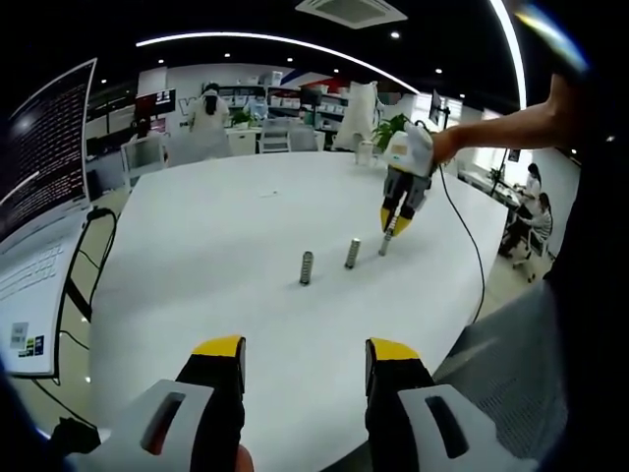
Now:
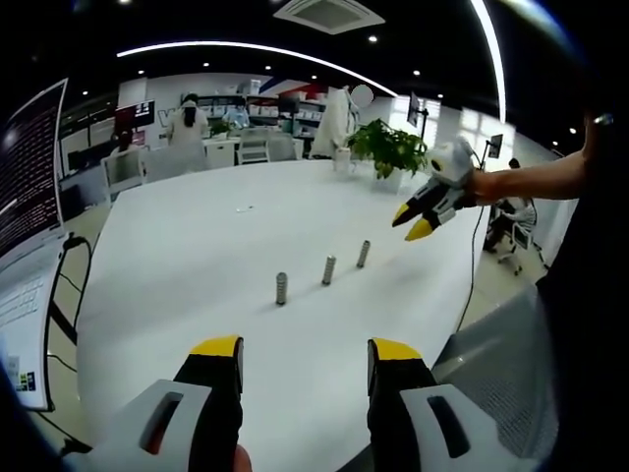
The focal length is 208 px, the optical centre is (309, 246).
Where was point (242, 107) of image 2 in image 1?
[262, 98]
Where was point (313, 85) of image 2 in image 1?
[335, 78]
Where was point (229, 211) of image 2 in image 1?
[252, 196]
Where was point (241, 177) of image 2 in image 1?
[263, 165]
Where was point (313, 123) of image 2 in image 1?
[334, 116]
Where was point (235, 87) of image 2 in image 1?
[256, 78]
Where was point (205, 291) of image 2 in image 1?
[228, 269]
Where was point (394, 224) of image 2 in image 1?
moved
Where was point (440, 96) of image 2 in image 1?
[462, 96]
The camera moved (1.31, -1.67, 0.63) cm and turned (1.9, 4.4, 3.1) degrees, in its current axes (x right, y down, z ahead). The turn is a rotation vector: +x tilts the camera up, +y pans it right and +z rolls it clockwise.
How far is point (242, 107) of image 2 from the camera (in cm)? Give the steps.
Match in image 1: (262, 98)
Lens distortion: too large to triangulate
Estimated depth ≈ 442.5 cm
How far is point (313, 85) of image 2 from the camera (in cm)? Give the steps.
Match in image 1: (335, 78)
Lens distortion: too large to triangulate
Estimated depth ≈ 486.7 cm
